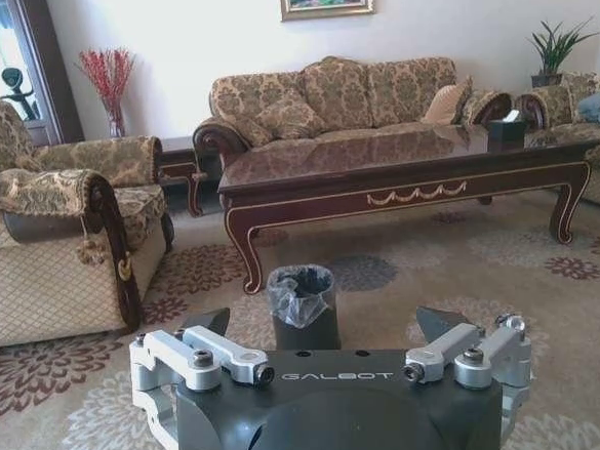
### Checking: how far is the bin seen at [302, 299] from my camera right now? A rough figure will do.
Looks like 123 cm.

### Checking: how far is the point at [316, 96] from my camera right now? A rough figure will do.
Looks like 331 cm.

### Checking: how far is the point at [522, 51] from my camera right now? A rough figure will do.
Looks like 369 cm.

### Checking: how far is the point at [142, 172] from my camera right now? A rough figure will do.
Looks like 212 cm.

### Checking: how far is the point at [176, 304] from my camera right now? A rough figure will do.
Looks like 180 cm.

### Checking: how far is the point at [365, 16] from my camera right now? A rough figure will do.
Looks like 344 cm.

